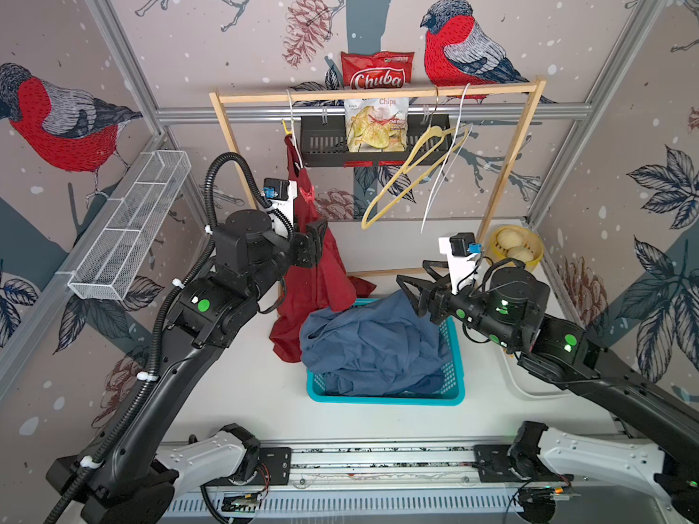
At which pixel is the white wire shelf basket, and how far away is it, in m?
(106, 269), 0.710 m
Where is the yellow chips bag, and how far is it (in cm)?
(371, 125), 87.1 cm
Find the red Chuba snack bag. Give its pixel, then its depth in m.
(376, 70), 0.865 m
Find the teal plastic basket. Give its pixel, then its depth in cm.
(452, 390), 78.9 cm
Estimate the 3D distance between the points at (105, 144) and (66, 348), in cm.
45.5
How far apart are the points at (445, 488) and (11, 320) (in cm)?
88.0
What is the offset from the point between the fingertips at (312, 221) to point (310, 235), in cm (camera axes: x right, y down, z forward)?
0.9, 3.1, -9.8
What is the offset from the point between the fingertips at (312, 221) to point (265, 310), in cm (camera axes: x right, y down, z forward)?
-6.1, 14.8, -9.9
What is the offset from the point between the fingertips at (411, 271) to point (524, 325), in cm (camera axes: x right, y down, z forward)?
12.2, 6.2, -16.9
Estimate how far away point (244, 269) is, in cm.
44.1
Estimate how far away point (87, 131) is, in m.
0.74
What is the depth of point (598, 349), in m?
0.45
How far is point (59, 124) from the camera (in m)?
0.67
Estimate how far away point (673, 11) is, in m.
0.72
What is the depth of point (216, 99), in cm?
61.4
